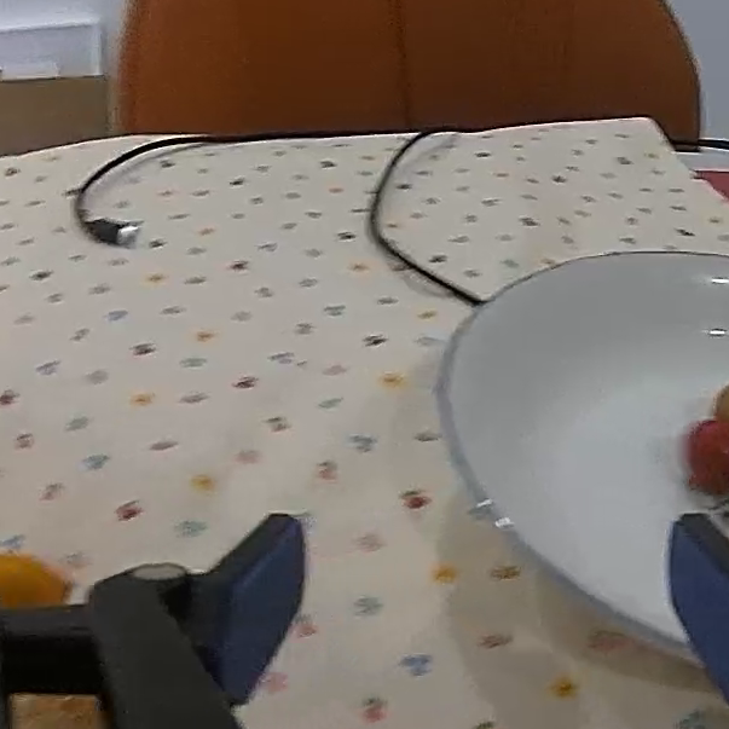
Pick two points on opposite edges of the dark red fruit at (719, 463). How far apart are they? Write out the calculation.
Actual size ~ 2.4 cm
Edge pixels: (719, 420), (719, 495)
Size in pixels = 495 - 420 = 75 px
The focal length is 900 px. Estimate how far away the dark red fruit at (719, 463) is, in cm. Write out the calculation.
Distance from the camera = focal length * actual size / size in pixels = 900 * 2.4 / 75 = 28.8 cm
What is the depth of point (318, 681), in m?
0.210
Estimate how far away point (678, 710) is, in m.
0.214
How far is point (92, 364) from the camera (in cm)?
30.7
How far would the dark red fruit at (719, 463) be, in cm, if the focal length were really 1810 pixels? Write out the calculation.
Distance from the camera = focal length * actual size / size in pixels = 1810 * 2.4 / 75 = 57.9 cm
